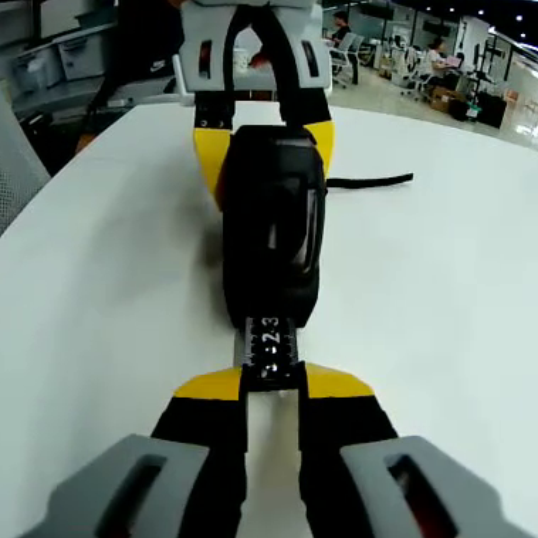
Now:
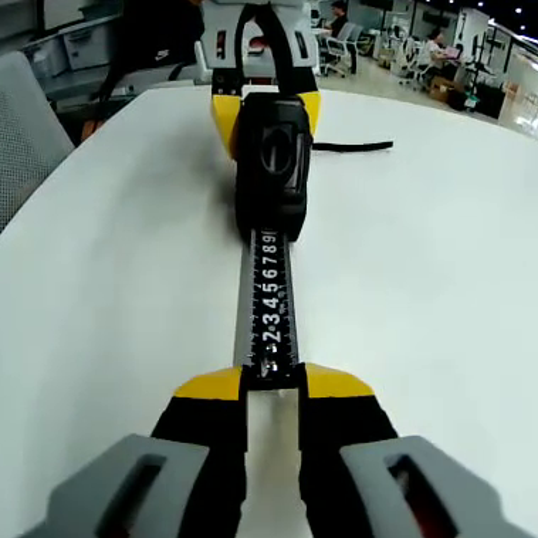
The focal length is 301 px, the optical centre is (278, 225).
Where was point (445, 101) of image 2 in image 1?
[446, 111]
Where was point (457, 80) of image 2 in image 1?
[459, 89]
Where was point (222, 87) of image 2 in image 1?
[206, 117]
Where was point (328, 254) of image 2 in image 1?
[341, 336]
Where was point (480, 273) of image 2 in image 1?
[512, 340]
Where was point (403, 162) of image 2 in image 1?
[423, 197]
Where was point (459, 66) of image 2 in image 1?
[460, 75]
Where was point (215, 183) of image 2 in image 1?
[202, 232]
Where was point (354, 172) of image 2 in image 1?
[368, 214]
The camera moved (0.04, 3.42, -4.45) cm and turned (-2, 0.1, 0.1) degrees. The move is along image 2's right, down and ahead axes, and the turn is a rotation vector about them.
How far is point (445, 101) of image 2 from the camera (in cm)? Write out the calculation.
In image 1: (446, 111)
Lens distortion: too large to triangulate
Depth ≈ 371.9 cm
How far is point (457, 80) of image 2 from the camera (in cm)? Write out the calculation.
In image 1: (459, 89)
Lens distortion: too large to triangulate
Depth ≈ 359.1 cm
